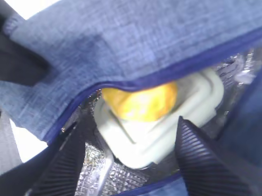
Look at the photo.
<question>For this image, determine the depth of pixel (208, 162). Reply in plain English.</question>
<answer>0.080 m or so.</answer>
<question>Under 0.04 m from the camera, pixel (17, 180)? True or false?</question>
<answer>False</answer>
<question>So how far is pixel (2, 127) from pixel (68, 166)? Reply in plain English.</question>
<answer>Looks like 0.375 m.</answer>
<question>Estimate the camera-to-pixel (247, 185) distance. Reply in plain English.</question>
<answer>I'd estimate 0.061 m.</answer>
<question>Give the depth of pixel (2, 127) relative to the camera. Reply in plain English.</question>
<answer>Approximately 0.397 m.</answer>
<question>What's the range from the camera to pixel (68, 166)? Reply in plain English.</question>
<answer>It's about 0.093 m away.</answer>
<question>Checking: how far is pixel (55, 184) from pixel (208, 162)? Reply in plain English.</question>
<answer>approx 0.058 m</answer>
